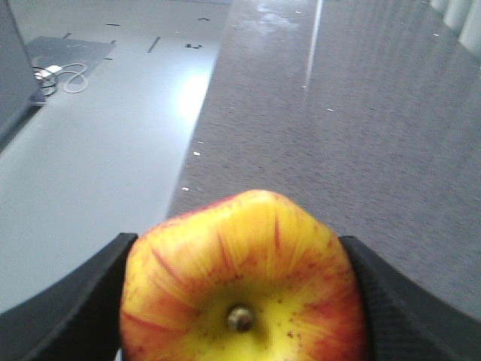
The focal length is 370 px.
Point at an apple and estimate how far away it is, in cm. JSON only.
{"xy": [241, 278], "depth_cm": 9.1}
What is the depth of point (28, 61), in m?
2.053
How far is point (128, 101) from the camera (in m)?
2.286
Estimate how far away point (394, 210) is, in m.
0.569
